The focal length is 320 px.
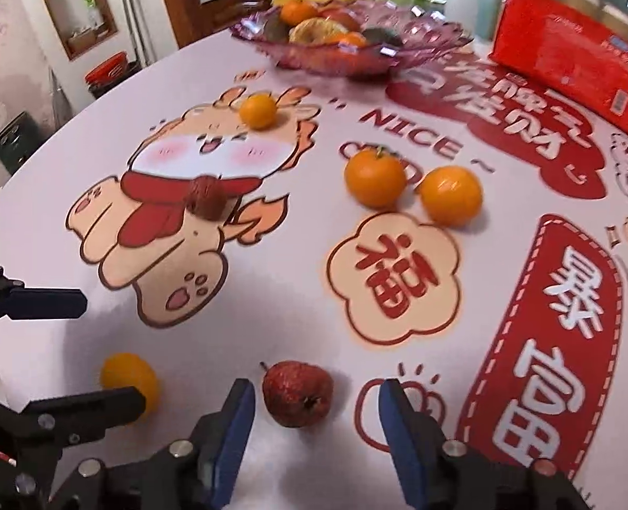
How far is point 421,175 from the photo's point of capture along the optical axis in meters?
0.228

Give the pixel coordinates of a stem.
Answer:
[265, 366]

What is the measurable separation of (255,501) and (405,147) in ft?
0.862

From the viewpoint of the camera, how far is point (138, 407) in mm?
110

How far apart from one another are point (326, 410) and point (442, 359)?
66 mm

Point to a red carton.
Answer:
(584, 61)

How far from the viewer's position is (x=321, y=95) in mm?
305

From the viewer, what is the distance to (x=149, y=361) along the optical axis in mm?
160

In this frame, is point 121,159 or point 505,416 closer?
point 505,416

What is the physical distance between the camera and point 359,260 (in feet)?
0.615

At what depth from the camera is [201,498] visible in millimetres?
54

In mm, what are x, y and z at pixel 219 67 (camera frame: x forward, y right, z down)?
(388, -132, -271)

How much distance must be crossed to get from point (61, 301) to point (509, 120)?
16.49 inches

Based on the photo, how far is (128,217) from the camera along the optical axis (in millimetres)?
228

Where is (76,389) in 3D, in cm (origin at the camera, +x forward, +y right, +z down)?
(15.1, -15.4, 7.9)

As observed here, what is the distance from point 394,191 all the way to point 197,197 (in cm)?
12.6

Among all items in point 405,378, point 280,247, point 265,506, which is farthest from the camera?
point 280,247

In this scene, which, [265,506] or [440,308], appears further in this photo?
[440,308]

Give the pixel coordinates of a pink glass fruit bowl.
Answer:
(352, 59)

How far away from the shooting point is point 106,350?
0.165 metres
